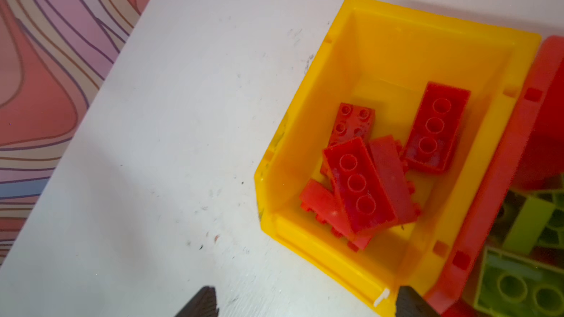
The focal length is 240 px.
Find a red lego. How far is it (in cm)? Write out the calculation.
Position in the image: (430, 147)
Opposite edges: (422, 170), (449, 86)
Size in pixels = sqrt((449 - 422)**2 + (170 - 86)**2) = 88 px
Physical size ~ 6.8 cm
Distance from the camera = focal length * physical size / size in pixels = 240 * 6.8 / 88 = 18.5 cm
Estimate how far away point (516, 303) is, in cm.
13.1
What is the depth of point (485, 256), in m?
0.137
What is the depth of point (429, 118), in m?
0.190
